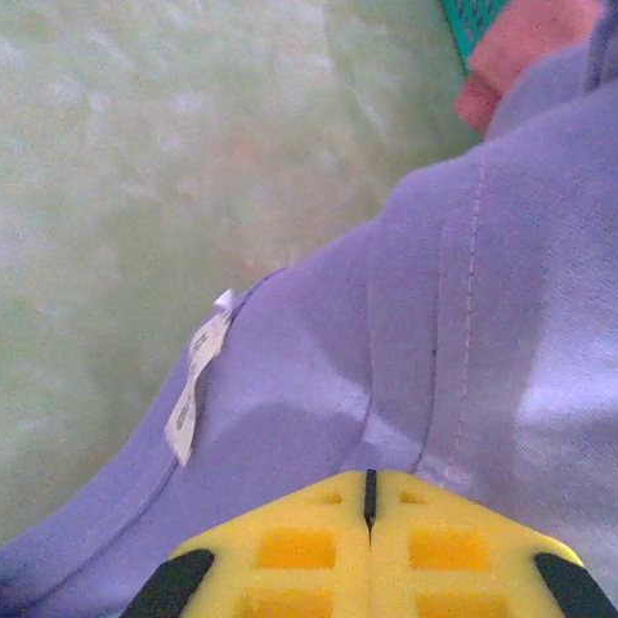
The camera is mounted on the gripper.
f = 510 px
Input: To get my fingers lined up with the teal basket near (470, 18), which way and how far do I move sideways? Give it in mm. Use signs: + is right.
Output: 70
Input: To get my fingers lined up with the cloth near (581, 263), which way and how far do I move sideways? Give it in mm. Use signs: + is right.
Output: 31
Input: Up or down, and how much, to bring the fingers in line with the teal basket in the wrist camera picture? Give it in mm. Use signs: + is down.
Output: -79
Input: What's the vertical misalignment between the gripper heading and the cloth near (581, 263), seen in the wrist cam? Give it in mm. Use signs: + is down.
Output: -42
